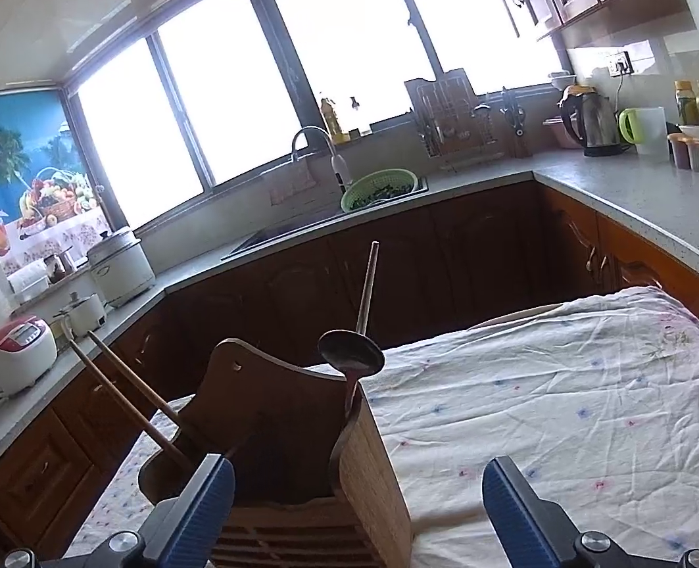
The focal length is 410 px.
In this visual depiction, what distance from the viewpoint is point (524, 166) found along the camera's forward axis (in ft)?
4.118

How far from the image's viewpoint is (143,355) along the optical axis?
1.310m

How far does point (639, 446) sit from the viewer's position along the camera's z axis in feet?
0.796

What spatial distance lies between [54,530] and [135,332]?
75.5 centimetres

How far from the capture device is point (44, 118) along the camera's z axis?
174.6 cm

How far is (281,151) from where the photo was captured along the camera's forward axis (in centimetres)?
202.7

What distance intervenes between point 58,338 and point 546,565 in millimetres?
1693

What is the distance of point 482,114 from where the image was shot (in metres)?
1.468

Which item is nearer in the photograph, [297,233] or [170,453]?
[170,453]

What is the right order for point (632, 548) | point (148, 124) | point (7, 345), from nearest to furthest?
point (632, 548), point (7, 345), point (148, 124)

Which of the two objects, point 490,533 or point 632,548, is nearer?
point 632,548

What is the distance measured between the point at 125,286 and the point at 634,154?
6.562 feet

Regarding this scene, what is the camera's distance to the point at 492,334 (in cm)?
47.2

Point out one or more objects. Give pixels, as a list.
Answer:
- holder (308, 480)

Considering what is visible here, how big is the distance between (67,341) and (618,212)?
5.721 feet

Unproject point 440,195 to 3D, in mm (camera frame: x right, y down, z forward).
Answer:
(283, -286, 1245)

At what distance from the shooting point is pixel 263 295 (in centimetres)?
147.1

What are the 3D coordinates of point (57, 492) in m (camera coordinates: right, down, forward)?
(-0.817, 0.529, 0.787)
